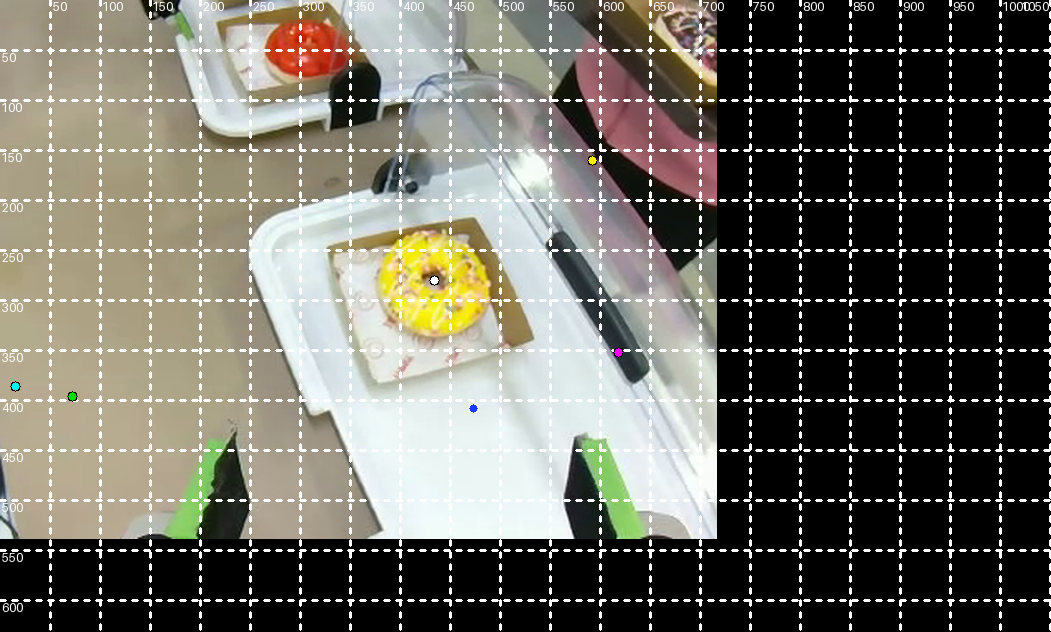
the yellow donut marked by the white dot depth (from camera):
49.2 cm
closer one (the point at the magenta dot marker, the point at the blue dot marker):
the point at the magenta dot marker
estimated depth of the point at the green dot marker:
44.1 cm
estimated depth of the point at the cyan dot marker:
43.7 cm
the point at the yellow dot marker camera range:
39.2 cm
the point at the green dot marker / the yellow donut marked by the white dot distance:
31.5 cm
